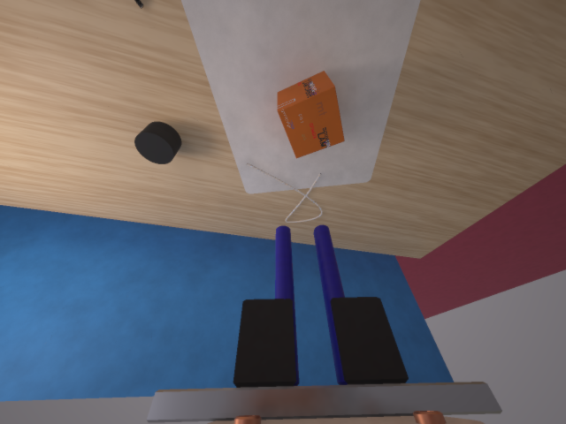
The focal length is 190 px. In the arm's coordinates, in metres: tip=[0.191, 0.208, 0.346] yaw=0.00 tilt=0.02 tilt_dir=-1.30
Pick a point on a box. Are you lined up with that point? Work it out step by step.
Box: at (310, 115)
Spot straight below the gripper: (284, 75)
Gap right in the image ≈ 0.032 m
Gap up in the image ≈ -0.027 m
Image right, in the arm's axes = (cos(yaw), sin(yaw)) = (cos(0.00), sin(0.00)) = (1.000, 0.000)
Image up, in the arm's axes = (-sin(yaw), cos(yaw)) = (0.000, 1.000)
Move = gap right × image right + gap up × image up = 0.032 × (1.000, 0.000) + (-0.027) × (0.000, 1.000) = (0.032, -0.027) m
Goal = tip + move = (0.191, 0.208) + (0.032, -0.027) = (0.223, 0.181) m
Distance to move = √(0.032² + (-0.027)²) = 0.042 m
Lined up (within 0.02 m)? 0.042 ≥ 0.02, so no
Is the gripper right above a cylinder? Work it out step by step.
Cylinder: at (158, 142)
Spot straight below the gripper: (284, 75)
Gap right in the image ≈ -0.213 m
Gap up in the image ≈ -0.082 m
Image right, in the arm's axes = (cos(yaw), sin(yaw)) = (cos(0.00), sin(0.00)) = (1.000, 0.000)
Image up, in the arm's axes = (-sin(yaw), cos(yaw)) = (0.000, 1.000)
Move = gap right × image right + gap up × image up = -0.213 × (1.000, 0.000) + (-0.082) × (0.000, 1.000) = (-0.213, -0.082) m
Goal = tip + move = (0.191, 0.208) + (-0.213, -0.082) = (-0.022, 0.126) m
Distance to move = √((-0.213)² + (-0.082)²) = 0.228 m
Lined up (within 0.02 m)? 0.228 ≥ 0.02, so no
